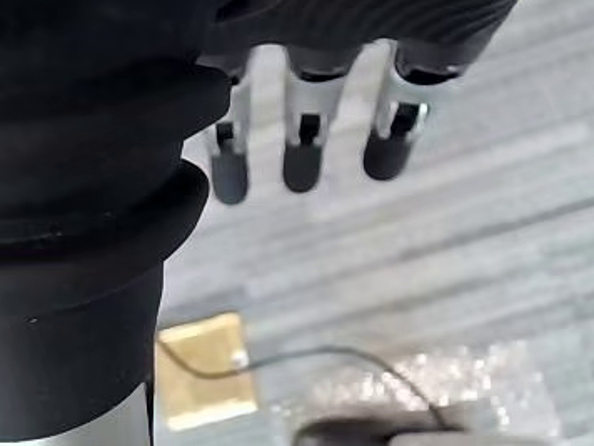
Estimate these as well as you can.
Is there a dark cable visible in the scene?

Yes, there is.

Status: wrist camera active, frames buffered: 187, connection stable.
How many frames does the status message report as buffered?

The status message reports 187 buffered frames.

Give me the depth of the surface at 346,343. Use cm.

60.7 centimetres

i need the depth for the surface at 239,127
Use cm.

14.5 centimetres

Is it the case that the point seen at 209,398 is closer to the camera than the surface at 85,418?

No

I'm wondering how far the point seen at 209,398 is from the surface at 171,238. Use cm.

58.5 centimetres

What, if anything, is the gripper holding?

Nothing visible.

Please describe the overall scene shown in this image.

A black robotic hand or gripper with several fingers extends over a grey, streaked surface. Below it are a flat yellowish item, a dark cable and some shiny, clear material that resembles plastic wrapping. A blurry dark object is partly visible at the bottom edge.

